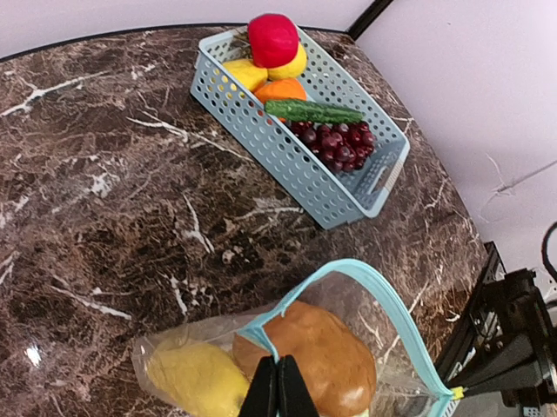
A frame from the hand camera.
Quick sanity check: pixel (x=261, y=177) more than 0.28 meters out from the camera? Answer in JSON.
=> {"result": true}
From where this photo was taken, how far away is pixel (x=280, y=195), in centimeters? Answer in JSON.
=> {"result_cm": 38.5}
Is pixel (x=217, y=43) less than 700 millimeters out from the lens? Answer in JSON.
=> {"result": true}
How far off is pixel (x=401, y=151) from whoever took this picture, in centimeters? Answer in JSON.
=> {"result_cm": 41.8}
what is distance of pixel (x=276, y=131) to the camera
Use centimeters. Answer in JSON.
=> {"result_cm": 33.0}
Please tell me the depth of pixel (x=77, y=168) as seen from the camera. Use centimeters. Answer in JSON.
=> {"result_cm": 27.4}
